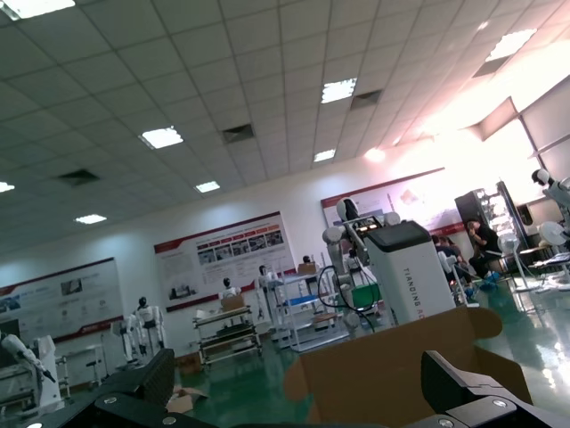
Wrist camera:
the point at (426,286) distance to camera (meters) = 1.3
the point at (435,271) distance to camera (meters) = 1.3
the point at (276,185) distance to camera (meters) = 5.0
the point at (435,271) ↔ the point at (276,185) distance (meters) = 3.8
